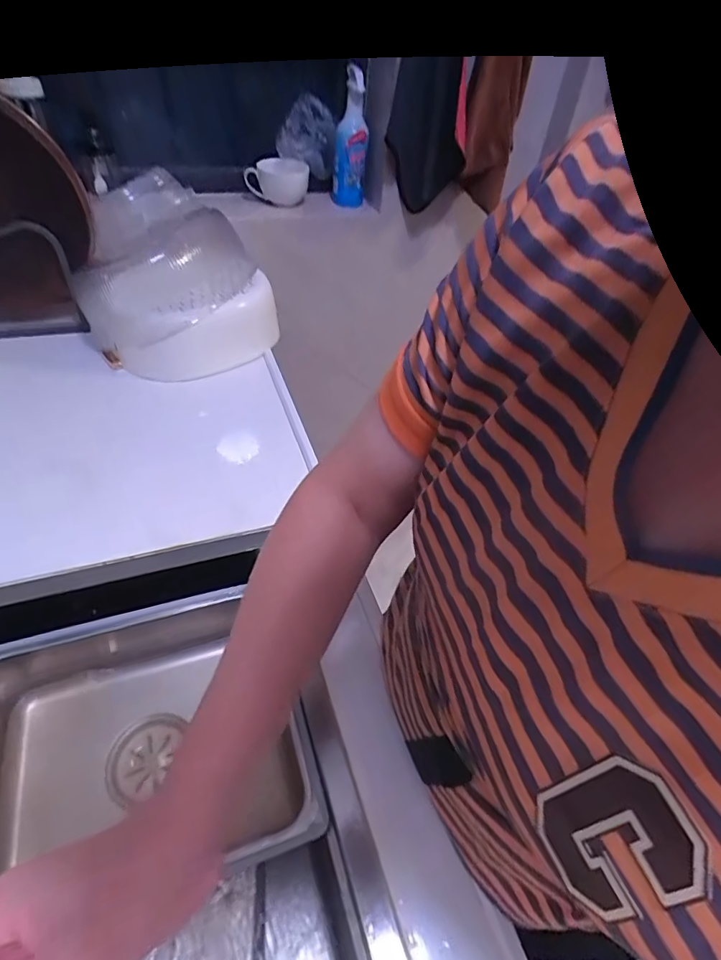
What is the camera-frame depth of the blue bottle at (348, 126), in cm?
90.8
